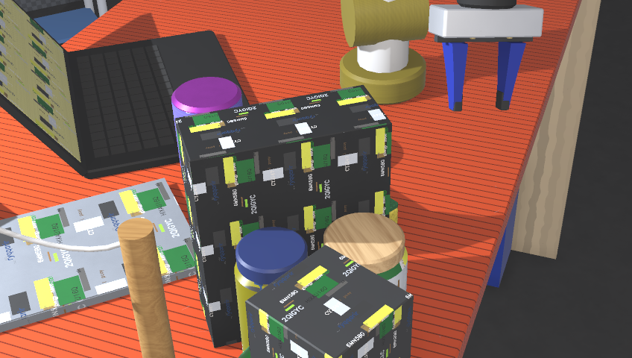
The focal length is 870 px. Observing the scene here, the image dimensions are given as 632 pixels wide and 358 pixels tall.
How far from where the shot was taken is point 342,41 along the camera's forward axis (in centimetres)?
125.4

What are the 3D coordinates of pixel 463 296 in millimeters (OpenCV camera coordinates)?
(137, 109, 813)

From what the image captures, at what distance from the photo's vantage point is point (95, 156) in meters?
1.00

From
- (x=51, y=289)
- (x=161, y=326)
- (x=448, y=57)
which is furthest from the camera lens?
(x=51, y=289)

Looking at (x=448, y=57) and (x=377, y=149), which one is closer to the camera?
(x=377, y=149)

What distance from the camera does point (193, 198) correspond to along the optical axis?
2.236ft

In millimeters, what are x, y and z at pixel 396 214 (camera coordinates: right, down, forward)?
(81, 36, 886)

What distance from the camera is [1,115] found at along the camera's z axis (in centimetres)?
110.8

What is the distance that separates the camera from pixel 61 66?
1153 millimetres

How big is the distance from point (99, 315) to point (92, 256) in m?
0.08

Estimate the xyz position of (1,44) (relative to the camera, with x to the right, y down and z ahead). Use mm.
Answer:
(-362, -155, 1005)

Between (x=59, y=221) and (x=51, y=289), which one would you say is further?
(x=59, y=221)

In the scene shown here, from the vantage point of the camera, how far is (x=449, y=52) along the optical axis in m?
0.76

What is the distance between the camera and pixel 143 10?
1.36 meters

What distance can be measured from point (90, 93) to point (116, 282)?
1.226 feet

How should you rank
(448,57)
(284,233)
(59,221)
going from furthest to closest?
1. (59,221)
2. (448,57)
3. (284,233)

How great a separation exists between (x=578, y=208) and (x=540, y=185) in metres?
0.34

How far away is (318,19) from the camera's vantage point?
1.32 m

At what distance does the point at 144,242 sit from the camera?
0.59m

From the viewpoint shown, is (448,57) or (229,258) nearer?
(229,258)

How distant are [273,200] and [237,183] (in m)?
0.04

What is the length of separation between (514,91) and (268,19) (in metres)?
0.41

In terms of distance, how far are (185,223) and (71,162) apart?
0.539 ft
